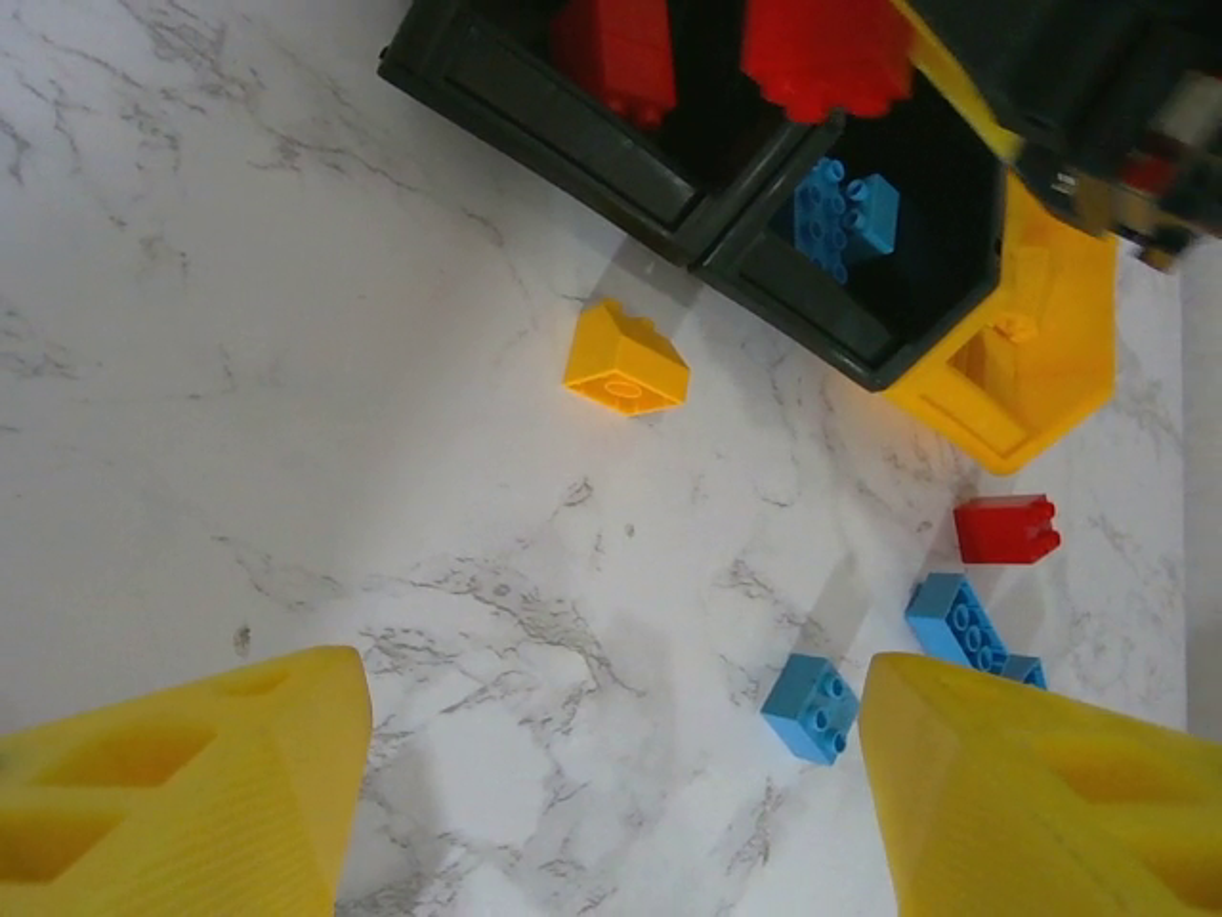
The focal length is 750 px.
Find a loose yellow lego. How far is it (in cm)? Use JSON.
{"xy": [625, 363], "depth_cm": 24.4}
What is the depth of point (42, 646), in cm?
17.2
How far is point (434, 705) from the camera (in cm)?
22.7
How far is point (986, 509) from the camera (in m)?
0.41
